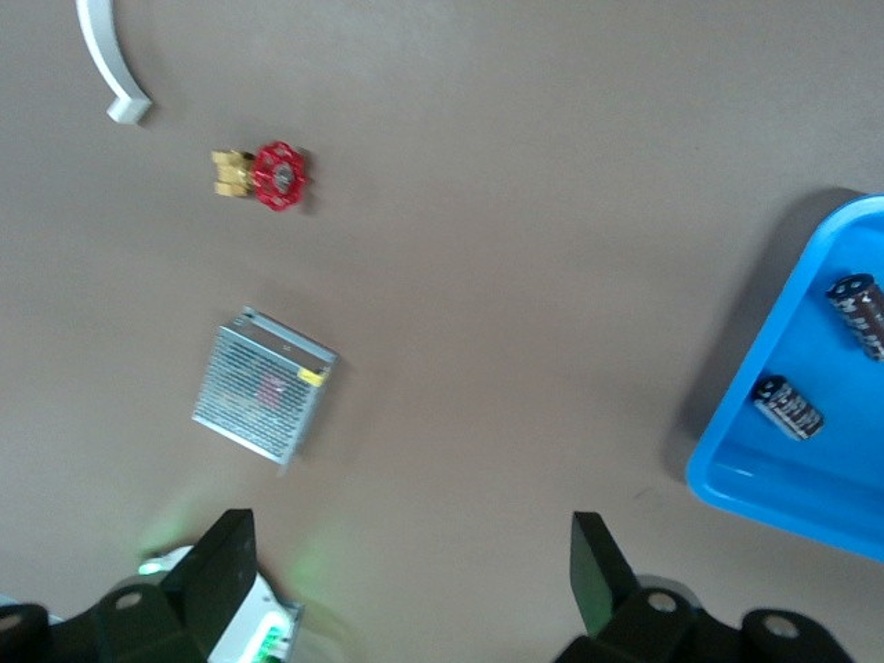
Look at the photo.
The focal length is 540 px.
Does the tray at [732, 470] have to shift right to be in line with the gripper, which stays put? Write 1 for yes and 0 for no. 0
Looking across the image horizontally, which side of the gripper fingers is the capacitors on? right
